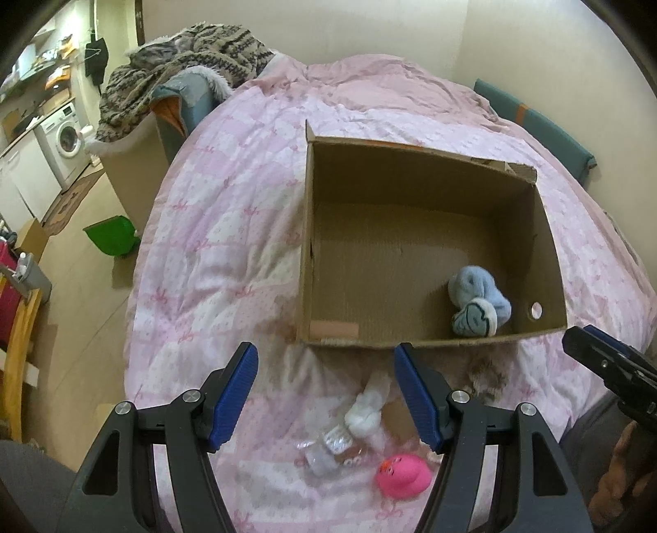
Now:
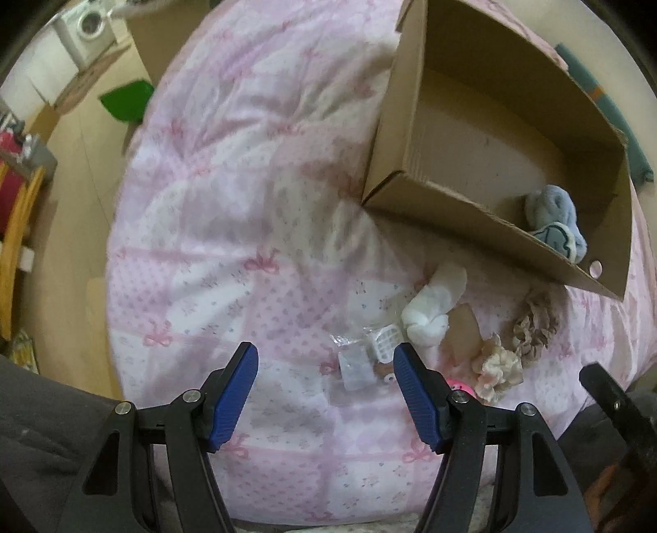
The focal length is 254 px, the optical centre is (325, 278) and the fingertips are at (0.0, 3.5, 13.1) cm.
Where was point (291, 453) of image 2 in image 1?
[286, 523]
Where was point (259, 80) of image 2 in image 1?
[214, 250]
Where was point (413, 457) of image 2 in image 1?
[385, 515]
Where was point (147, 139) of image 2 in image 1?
[140, 305]
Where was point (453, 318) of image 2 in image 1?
[390, 410]
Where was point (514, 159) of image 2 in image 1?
[431, 254]
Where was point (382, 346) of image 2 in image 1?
[333, 442]
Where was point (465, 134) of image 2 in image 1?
[378, 255]
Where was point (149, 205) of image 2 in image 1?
[153, 359]
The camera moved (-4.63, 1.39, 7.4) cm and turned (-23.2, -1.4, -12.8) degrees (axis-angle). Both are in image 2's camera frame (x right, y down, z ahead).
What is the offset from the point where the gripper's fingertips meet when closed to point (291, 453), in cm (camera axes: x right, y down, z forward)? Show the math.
Match in image 1: (286, 523)
Lens distortion: too large to triangulate
Depth by eye: about 13.6 cm
Right of the camera: about -2.2 cm
Down from the camera: about 11.4 cm
From the fingertips = (right, down, depth) - fingertips = (-2.2, 11.4, 13.6) - (0.0, 3.5, 13.1) = (-2.2, 7.9, 0.5) cm
If I closed now, would that point be between the fingertips? no
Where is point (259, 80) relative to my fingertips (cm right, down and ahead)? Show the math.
Match in image 1: (214, 250)
Lens distortion: too large to triangulate
Depth by eye: about 18.8 cm
Right of the camera: about -6.6 cm
Down from the camera: about -19.7 cm
From the fingertips = (right, down, depth) - fingertips = (-6.6, -19.7, 18.8) - (0.0, 3.5, 13.1) = (-6.6, -23.2, 5.7) cm
If I closed now, would that point be between the fingertips? no
